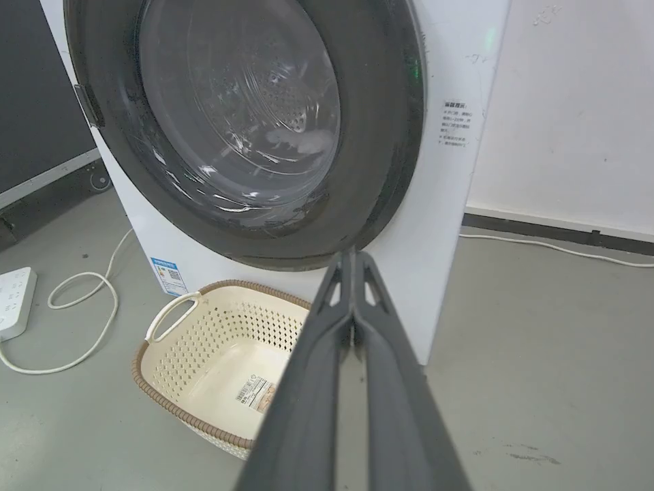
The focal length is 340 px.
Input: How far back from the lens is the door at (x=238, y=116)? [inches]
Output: 20
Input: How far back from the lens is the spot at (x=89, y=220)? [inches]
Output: 46
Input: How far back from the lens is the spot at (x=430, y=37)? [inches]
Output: 14
